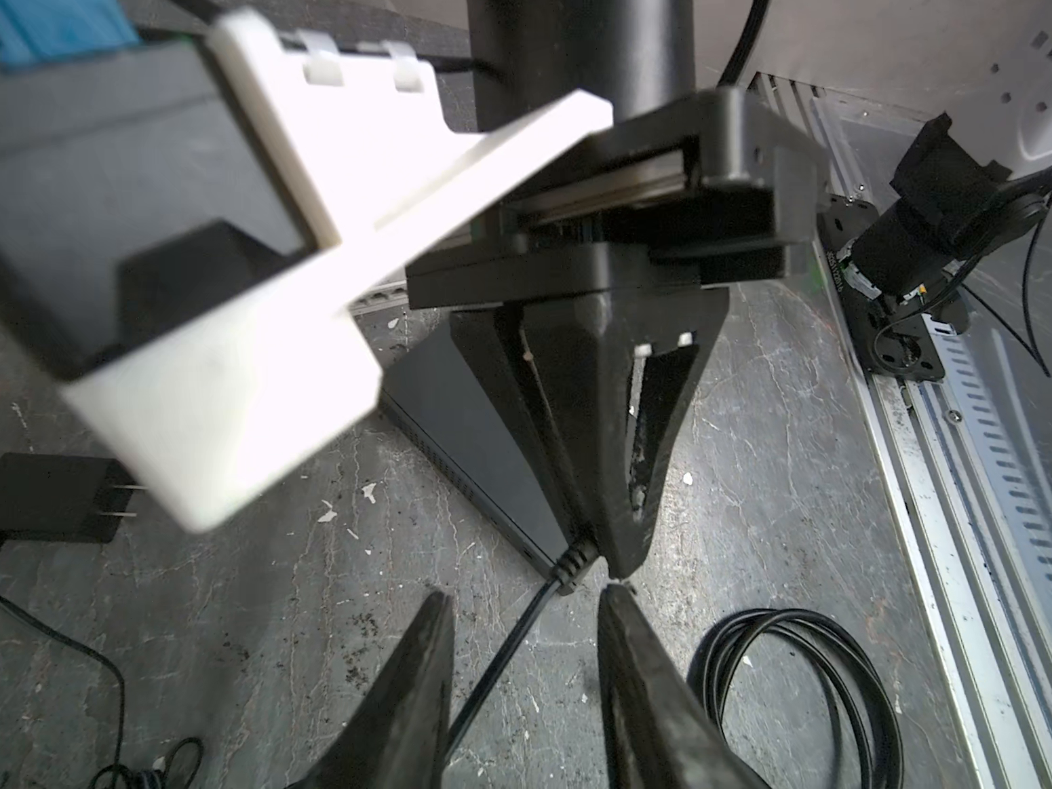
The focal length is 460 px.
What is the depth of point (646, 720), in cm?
7.0
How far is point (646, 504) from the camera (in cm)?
12.8
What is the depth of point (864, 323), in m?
0.390
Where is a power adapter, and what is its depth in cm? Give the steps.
Location: (60, 498)
Endpoints: (50, 540), (55, 455)
Size in pixels = sqrt((55 - 50)^2 + (540 - 455)^2) = 85 px
Physical size: about 3.8 cm
Distance = focal length * physical size / size in pixels = 460 * 3.8 / 85 = 20.6 cm
